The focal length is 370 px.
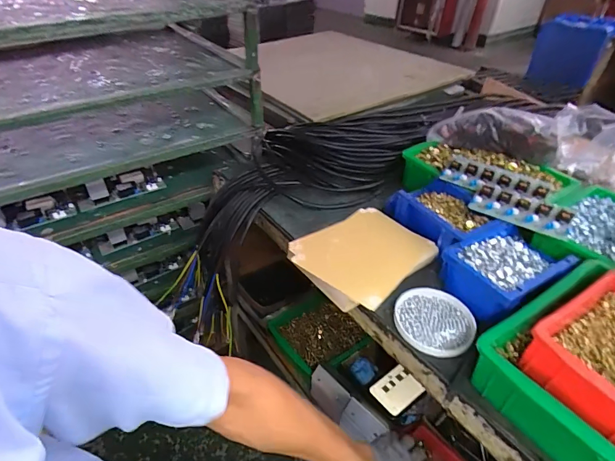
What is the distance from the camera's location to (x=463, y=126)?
2.398 ft

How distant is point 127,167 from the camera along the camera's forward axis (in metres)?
0.677

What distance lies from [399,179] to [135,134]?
56.8 centimetres

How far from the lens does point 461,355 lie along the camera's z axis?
460mm

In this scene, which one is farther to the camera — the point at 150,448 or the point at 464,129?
the point at 150,448

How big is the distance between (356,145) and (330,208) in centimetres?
18.2

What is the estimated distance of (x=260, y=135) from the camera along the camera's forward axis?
2.687ft

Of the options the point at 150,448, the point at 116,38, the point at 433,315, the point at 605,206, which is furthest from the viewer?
the point at 150,448

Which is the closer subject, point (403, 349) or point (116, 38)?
point (403, 349)

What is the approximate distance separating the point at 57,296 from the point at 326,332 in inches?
30.85

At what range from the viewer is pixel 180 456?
40.44 inches

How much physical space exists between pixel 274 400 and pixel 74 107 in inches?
22.14

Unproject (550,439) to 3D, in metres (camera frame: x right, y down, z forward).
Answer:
(0.232, 0.201, 0.373)

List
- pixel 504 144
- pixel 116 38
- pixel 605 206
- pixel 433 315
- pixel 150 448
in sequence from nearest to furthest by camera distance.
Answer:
pixel 433 315 → pixel 605 206 → pixel 504 144 → pixel 116 38 → pixel 150 448

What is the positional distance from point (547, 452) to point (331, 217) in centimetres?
43.8

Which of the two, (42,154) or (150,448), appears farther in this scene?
(150,448)

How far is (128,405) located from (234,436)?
0.175 meters

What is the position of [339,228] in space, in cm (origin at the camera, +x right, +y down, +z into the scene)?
(4.9, -0.3, 59.1)

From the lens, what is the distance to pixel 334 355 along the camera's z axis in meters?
0.878

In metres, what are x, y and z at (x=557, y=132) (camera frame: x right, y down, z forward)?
(0.415, -0.163, 0.647)

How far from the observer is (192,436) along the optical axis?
42.12 inches

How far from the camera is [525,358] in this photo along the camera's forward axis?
15.40 inches

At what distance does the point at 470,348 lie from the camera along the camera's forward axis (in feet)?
1.503
